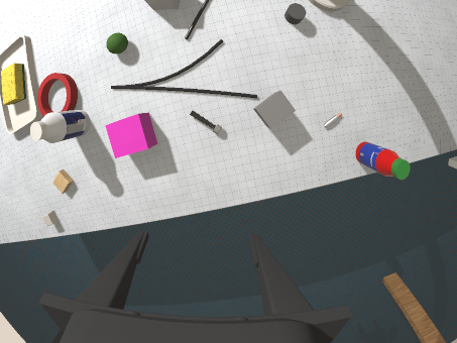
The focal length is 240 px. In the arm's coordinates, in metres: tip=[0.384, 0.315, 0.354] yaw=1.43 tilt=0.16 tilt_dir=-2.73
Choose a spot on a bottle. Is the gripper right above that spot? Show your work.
Bottle: pixel (382, 160)
Spot straight below the gripper: (222, 146)
Error right in the image: about 0.255 m
Error up in the image: about 0.010 m (as if seen from straight overhead; perspective puts the point's pixel below the landing spot)
Image right, in the arm's axes = (cos(yaw), sin(yaw)) = (cos(1.43), sin(1.43)) = (0.140, 0.990)
Image up, in the arm's axes = (-sin(yaw), cos(yaw)) = (-0.990, 0.140)
Move = error right * image right + error up * image up = 0.255 * (0.140, 0.990) + 0.010 * (-0.990, 0.140) = (0.026, 0.254) m
Target = tip + move = (0.384, 0.315) + (0.026, 0.254) = (0.410, 0.569) m
Length of the move = sqrt(0.026^2 + 0.254^2) = 0.255 m
Lined up (within 0.02 m)? 0.255 >= 0.02, so no
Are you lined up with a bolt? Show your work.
Bolt: pixel (206, 122)
Spot straight below the gripper: (222, 146)
Error right in the image: about -0.028 m
Error up in the image: about 0.042 m
Image right, in the arm's axes = (cos(yaw), sin(yaw)) = (cos(1.43), sin(1.43)) = (0.140, 0.990)
Image up, in the arm's axes = (-sin(yaw), cos(yaw)) = (-0.990, 0.140)
Move = error right * image right + error up * image up = -0.028 * (0.140, 0.990) + 0.042 * (-0.990, 0.140) = (-0.045, -0.022) m
Target = tip + move = (0.384, 0.315) + (-0.045, -0.022) = (0.339, 0.293) m
Length of the move = sqrt((-0.045)^2 + (-0.022)^2) = 0.050 m
Lined up (within 0.02 m)? 0.050 >= 0.02, so no
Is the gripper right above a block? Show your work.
Block: pixel (274, 109)
Spot straight below the gripper: (222, 146)
Error right in the image: about 0.079 m
Error up in the image: about 0.069 m
Image right, in the arm's axes = (cos(yaw), sin(yaw)) = (cos(1.43), sin(1.43)) = (0.140, 0.990)
Image up, in the arm's axes = (-sin(yaw), cos(yaw)) = (-0.990, 0.140)
Move = error right * image right + error up * image up = 0.079 * (0.140, 0.990) + 0.069 * (-0.990, 0.140) = (-0.057, 0.088) m
Target = tip + move = (0.384, 0.315) + (-0.057, 0.088) = (0.327, 0.403) m
Length of the move = sqrt((-0.057)^2 + 0.088^2) = 0.105 m
Lined up (within 0.02 m)? 0.105 >= 0.02, so no
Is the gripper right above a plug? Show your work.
Plug: pixel (332, 120)
Spot straight below the gripper: (222, 146)
Error right in the image: about 0.192 m
Error up in the image: about 0.058 m
Image right, in the arm's axes = (cos(yaw), sin(yaw)) = (cos(1.43), sin(1.43)) = (0.140, 0.990)
Image up, in the arm's axes = (-sin(yaw), cos(yaw)) = (-0.990, 0.140)
Move = error right * image right + error up * image up = 0.192 * (0.140, 0.990) + 0.058 * (-0.990, 0.140) = (-0.031, 0.198) m
Target = tip + move = (0.384, 0.315) + (-0.031, 0.198) = (0.353, 0.513) m
Length of the move = sqrt((-0.031)^2 + 0.198^2) = 0.200 m
Lined up (within 0.02 m)? 0.200 >= 0.02, so no
